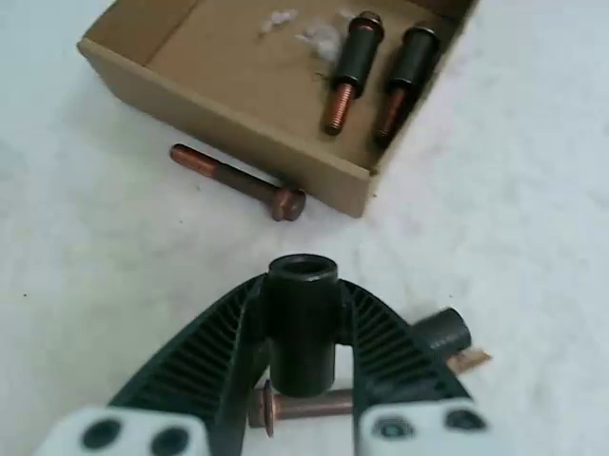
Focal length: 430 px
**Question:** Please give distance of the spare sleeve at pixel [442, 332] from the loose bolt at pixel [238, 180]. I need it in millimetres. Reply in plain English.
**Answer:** The straight-line distance between the spare sleeve at pixel [442, 332] and the loose bolt at pixel [238, 180] is 118 mm.

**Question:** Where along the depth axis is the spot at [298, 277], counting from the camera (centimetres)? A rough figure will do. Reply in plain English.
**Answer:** The spot at [298, 277] lies at roughly 12 cm from the camera.

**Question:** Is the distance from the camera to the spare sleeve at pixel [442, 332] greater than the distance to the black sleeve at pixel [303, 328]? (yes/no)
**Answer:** yes

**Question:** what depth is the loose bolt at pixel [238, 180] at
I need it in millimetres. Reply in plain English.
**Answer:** The z-distance from the camera to the loose bolt at pixel [238, 180] is 212 mm.

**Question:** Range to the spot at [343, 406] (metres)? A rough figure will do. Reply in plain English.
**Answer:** Looking through the camera, the spot at [343, 406] is about 0.17 m away.

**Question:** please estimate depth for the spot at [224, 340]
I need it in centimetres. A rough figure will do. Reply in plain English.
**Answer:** The z-distance from the camera to the spot at [224, 340] is 10 cm.

